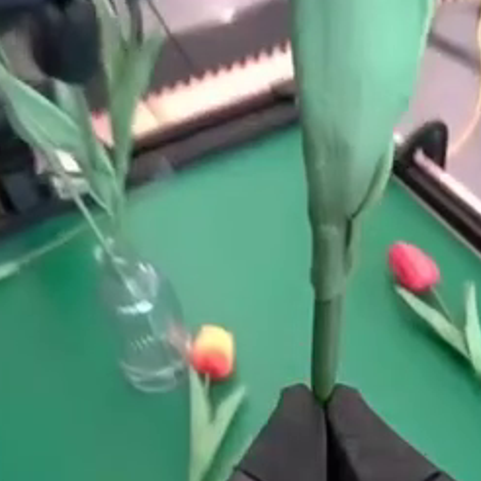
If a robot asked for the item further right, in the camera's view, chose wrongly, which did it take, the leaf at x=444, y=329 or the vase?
The vase.

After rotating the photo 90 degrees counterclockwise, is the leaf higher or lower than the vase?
Higher.

